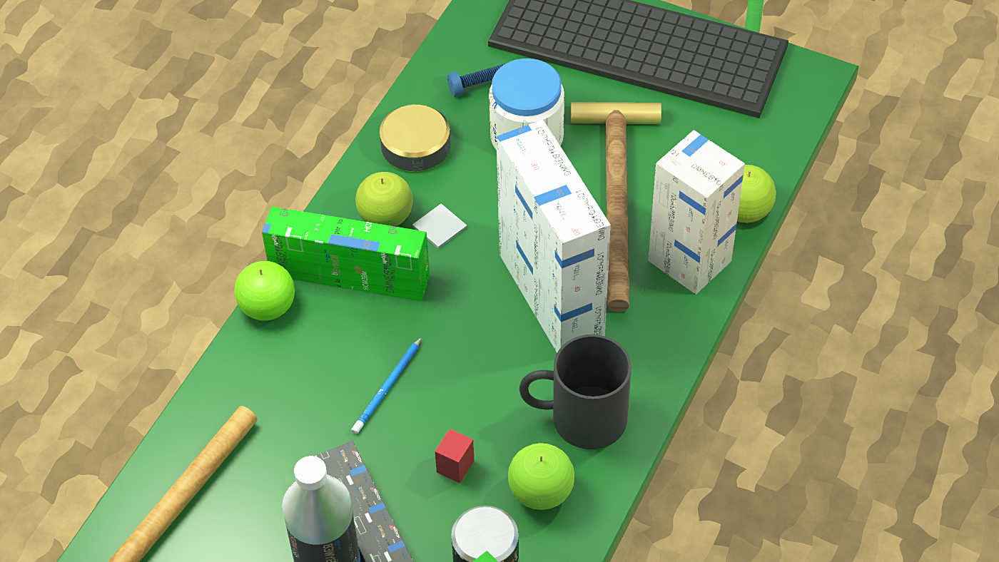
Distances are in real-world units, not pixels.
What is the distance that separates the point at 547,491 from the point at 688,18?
73.7cm

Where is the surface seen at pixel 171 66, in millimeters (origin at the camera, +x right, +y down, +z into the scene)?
(-611, -400, 3497)

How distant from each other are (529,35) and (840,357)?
98.0 centimetres

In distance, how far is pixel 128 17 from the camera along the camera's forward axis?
3.575 metres

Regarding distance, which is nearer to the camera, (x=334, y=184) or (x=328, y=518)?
(x=328, y=518)

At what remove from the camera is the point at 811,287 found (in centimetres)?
317.2

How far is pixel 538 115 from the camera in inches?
87.14

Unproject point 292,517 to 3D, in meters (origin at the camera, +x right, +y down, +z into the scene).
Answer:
(-0.200, 0.229, 1.814)

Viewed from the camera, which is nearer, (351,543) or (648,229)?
(351,543)

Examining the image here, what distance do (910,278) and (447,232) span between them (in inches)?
48.43

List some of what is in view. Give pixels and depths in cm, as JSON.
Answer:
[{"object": "bottle", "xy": [319, 515], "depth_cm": 180.4}, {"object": "hammer", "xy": [616, 182], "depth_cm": 222.7}]

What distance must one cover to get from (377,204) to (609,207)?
27.4 centimetres

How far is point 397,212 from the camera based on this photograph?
2184 mm

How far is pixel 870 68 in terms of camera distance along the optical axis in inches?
136.47

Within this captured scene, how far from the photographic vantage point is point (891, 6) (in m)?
3.560

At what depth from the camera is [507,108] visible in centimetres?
220.9

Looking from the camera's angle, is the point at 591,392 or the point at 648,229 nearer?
the point at 591,392

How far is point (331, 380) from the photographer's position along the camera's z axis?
2097mm
